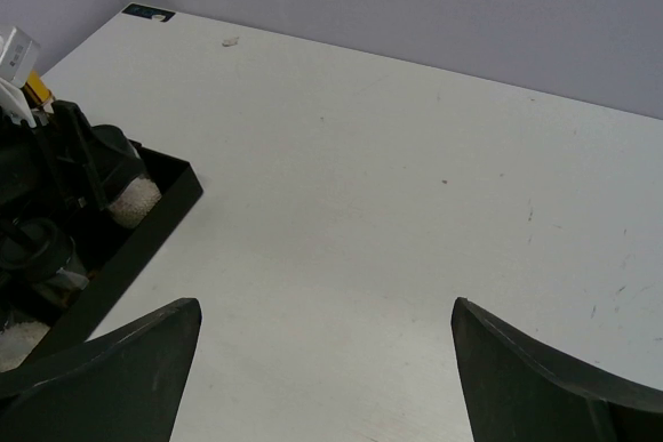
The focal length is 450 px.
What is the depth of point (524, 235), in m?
0.52
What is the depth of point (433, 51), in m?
0.68
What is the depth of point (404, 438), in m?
0.41
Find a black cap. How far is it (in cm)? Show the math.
Pixel: (37, 258)
Opposite edges: (14, 272), (57, 228)
Size in the image = √((57 − 14)² + (272 − 228)²) = 62 px
Physical size ≈ 5.4 cm
Depth = focal length × physical size ÷ size in the image = 450 × 5.4 ÷ 62 = 39.2 cm
